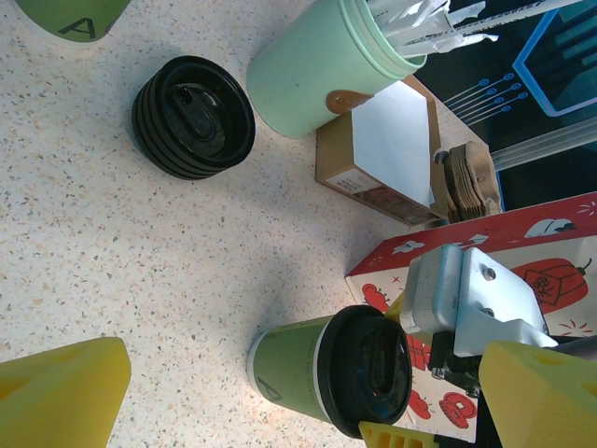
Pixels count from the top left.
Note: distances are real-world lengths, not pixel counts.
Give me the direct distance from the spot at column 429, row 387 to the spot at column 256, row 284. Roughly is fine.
24 centimetres

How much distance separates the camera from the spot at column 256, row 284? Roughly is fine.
34 centimetres

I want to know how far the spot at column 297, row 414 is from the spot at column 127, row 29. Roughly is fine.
38 centimetres

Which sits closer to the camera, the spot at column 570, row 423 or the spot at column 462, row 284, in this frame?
the spot at column 570, row 423

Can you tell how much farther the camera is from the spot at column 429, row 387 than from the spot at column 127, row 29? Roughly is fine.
10 centimetres

